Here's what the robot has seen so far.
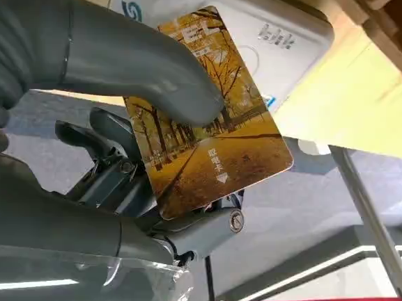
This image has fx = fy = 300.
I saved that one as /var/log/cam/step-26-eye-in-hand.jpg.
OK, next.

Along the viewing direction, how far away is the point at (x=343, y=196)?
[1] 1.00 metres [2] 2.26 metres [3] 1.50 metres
[2] 2.26 metres
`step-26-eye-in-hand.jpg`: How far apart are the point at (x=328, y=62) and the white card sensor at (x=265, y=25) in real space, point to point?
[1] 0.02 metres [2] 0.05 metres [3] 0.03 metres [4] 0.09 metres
[4] 0.09 metres
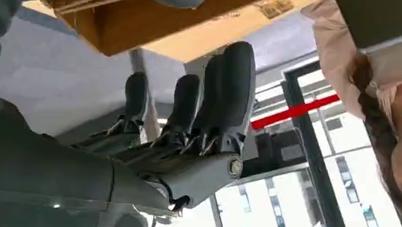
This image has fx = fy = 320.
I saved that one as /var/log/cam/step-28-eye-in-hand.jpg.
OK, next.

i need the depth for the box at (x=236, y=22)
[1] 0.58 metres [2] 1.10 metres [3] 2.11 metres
[1] 0.58 metres
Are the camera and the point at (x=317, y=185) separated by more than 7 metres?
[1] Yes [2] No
[2] No
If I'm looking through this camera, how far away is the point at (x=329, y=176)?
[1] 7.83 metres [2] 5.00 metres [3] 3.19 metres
[3] 3.19 metres
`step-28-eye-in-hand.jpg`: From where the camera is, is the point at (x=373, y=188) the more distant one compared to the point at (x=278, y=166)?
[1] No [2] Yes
[2] Yes
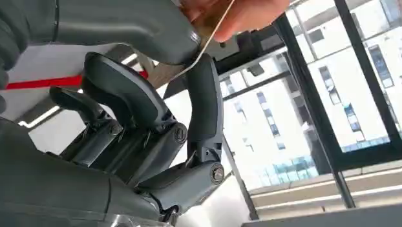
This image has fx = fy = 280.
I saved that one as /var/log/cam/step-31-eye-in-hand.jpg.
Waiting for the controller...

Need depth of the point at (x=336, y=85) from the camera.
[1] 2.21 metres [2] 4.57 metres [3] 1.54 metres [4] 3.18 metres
[4] 3.18 metres
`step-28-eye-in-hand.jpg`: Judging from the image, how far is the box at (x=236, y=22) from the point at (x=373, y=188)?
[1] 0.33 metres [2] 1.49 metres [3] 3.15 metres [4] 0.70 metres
[3] 3.15 metres
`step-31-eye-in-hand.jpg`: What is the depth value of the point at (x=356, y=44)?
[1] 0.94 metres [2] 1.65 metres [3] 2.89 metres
[3] 2.89 metres
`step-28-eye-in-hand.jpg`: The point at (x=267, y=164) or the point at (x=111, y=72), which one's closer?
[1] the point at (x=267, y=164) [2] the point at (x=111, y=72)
[1] the point at (x=267, y=164)
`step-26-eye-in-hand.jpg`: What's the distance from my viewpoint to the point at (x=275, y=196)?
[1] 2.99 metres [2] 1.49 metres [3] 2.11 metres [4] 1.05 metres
[3] 2.11 metres
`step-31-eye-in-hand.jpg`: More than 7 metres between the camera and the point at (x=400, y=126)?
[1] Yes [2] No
[2] No
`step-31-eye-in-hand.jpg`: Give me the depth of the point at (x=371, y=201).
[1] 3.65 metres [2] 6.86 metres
[1] 3.65 metres
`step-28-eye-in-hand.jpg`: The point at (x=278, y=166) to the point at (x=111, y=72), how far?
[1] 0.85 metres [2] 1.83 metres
[2] 1.83 metres
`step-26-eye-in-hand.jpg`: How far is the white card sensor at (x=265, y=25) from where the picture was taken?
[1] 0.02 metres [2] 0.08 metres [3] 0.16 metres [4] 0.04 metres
[3] 0.16 metres
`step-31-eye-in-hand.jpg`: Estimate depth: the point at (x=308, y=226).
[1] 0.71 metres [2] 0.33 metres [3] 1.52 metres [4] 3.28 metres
[4] 3.28 metres
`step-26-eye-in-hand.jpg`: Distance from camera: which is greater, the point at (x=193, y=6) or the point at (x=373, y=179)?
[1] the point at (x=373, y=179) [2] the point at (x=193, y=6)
[1] the point at (x=373, y=179)
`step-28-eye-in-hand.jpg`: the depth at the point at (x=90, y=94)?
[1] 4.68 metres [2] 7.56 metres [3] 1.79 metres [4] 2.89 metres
[4] 2.89 metres
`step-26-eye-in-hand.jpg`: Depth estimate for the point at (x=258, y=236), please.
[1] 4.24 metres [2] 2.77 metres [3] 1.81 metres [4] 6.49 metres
[2] 2.77 metres
